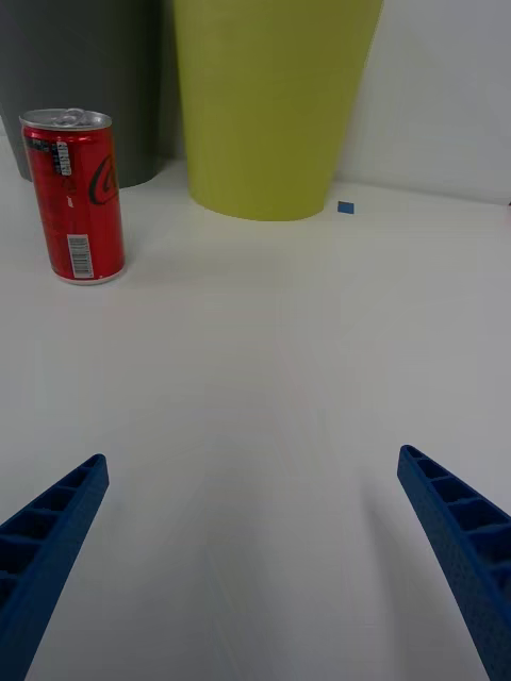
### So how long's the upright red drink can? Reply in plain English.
Measured end to end, the upright red drink can is approximately 112 millimetres.

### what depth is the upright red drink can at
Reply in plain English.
The z-distance from the camera to the upright red drink can is 255 millimetres.

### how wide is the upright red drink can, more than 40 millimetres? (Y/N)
Y

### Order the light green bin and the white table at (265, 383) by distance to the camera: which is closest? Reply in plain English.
From the camera's viewpoint, the closer of the light green bin and the white table is the white table.

